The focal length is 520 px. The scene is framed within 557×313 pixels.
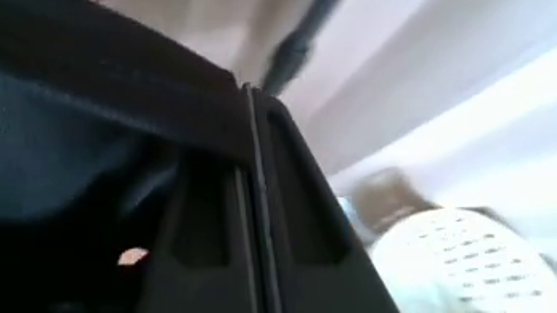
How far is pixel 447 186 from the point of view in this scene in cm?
103.5

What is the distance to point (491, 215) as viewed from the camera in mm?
1093

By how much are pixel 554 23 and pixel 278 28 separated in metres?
0.37

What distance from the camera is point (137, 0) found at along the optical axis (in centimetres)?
77.4

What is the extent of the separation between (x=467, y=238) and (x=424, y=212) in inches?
5.10

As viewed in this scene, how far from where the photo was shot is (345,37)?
0.87 meters

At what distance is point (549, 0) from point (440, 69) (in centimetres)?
18.5

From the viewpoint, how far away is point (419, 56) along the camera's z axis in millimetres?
785

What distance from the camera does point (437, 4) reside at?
719 mm

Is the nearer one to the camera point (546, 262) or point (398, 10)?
point (398, 10)

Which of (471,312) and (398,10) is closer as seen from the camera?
(398,10)

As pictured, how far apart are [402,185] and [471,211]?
136 mm

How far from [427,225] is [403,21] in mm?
568

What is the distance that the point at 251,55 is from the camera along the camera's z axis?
0.94 metres

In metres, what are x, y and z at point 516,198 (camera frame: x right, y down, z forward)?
(0.412, 0.071, 0.989)

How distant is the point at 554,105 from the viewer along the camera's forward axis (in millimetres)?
741

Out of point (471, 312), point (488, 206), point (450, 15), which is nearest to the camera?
point (450, 15)

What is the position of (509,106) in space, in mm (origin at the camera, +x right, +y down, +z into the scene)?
(320, -71, 778)

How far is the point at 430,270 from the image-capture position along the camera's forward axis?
4.450 ft

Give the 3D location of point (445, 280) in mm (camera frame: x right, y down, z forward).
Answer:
(397, 296, 1344)

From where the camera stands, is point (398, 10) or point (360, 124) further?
point (360, 124)

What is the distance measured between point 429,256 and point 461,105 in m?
0.63

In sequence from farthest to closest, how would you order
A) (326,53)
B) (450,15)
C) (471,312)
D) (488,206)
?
1. (471,312)
2. (488,206)
3. (326,53)
4. (450,15)
